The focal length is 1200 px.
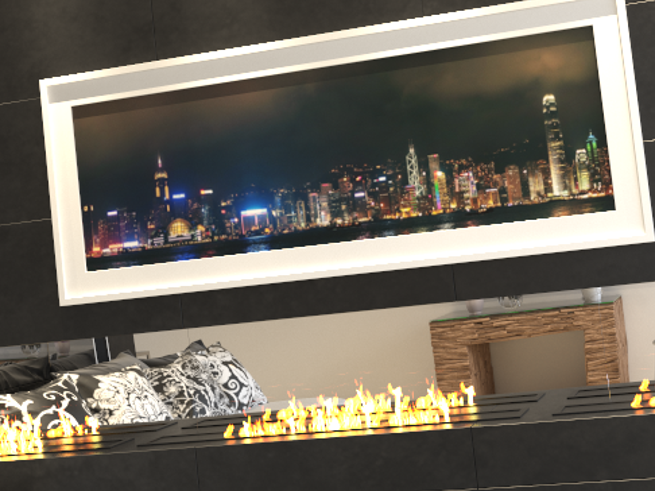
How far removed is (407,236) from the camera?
3887 millimetres

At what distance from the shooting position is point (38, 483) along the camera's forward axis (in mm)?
4373

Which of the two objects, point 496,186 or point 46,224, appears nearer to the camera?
point 496,186

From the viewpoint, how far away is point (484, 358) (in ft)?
13.8

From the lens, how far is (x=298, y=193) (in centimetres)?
402

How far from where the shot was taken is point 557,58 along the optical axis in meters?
3.72

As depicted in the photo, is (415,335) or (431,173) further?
(415,335)

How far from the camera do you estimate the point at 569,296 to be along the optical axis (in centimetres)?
410

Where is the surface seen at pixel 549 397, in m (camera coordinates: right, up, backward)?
(0.77, -0.52, -4.14)

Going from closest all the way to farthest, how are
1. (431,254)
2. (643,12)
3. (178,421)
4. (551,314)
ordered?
(643,12) < (431,254) < (551,314) < (178,421)

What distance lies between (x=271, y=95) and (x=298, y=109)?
0.36 feet

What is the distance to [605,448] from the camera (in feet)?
12.2

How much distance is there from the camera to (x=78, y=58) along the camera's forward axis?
4.28 meters

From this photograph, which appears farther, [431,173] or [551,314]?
[551,314]

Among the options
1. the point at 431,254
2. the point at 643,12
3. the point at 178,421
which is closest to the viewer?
the point at 643,12

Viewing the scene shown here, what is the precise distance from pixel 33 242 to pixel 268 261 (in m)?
0.91

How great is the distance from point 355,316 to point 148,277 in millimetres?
748

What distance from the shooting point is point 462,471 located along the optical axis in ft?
12.7

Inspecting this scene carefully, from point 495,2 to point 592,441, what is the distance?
142cm

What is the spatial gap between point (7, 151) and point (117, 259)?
59 cm

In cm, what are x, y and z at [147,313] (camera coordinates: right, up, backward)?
(-62, -23, -422)

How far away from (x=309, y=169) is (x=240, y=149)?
26 cm

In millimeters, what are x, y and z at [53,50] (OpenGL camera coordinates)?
(-978, 698, -4316)
